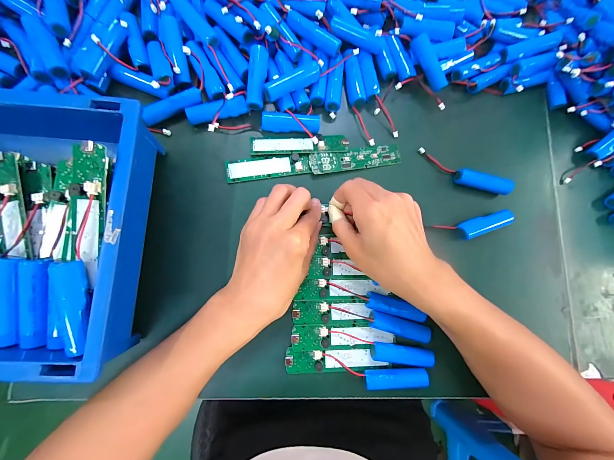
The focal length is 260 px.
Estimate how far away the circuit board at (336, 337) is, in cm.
28.2
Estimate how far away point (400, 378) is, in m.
0.268
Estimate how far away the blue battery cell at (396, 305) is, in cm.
28.4
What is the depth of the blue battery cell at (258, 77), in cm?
29.4
